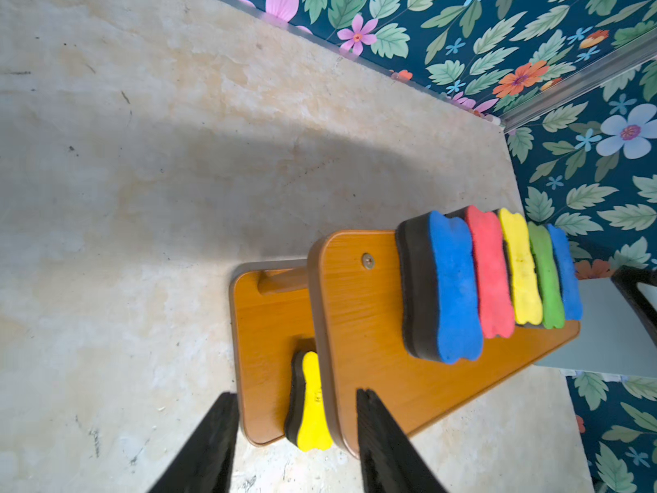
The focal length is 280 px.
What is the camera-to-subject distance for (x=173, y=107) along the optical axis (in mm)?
244

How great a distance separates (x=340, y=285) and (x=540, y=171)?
2.446ft

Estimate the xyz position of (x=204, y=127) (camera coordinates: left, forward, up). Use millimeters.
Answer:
(122, 258, 108)

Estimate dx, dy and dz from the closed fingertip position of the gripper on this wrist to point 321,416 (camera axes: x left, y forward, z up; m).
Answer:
(-0.002, 0.139, -0.085)

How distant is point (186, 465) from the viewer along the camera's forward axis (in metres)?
0.06

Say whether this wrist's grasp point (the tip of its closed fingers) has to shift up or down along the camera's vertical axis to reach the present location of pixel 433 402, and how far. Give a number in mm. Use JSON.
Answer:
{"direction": "down", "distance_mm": 26}

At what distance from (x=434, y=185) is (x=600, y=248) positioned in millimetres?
408

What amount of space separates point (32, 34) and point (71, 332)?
0.713ft

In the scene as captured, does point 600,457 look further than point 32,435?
Yes

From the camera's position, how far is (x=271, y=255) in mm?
272

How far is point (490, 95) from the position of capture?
622mm

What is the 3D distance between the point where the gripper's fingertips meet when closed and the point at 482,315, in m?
0.11

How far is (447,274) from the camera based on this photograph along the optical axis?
143 millimetres

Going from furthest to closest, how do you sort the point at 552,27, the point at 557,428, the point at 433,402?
the point at 557,428 → the point at 552,27 → the point at 433,402

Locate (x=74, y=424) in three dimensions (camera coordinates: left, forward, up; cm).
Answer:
(16.7, 16.4, -11.0)

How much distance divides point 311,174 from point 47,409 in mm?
290

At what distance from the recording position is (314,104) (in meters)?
0.35

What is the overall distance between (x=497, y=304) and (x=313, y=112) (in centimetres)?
28.6

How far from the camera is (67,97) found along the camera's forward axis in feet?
0.65

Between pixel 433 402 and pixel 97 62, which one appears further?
pixel 97 62

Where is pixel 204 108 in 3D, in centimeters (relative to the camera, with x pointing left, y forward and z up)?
(12.4, 26.2, 12.7)

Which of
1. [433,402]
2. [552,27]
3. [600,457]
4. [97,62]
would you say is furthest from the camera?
[600,457]

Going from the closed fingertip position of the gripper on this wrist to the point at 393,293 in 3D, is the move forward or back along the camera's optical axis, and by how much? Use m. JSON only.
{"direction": "forward", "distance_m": 0.055}

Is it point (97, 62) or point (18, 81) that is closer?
point (18, 81)

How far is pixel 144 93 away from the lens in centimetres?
23.2

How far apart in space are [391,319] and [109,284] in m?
0.20

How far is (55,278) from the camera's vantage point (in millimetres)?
172
